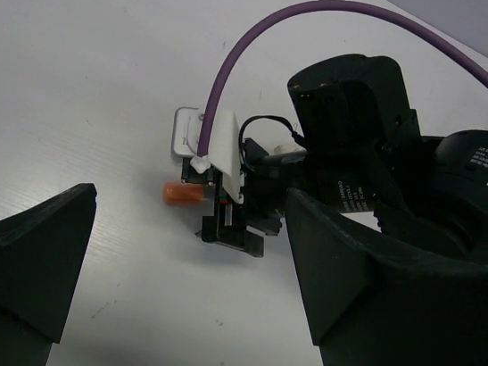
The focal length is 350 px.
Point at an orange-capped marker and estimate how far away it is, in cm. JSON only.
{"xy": [177, 194], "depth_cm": 39.1}
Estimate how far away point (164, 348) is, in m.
0.36
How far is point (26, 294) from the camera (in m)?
0.09
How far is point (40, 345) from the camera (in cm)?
10.1
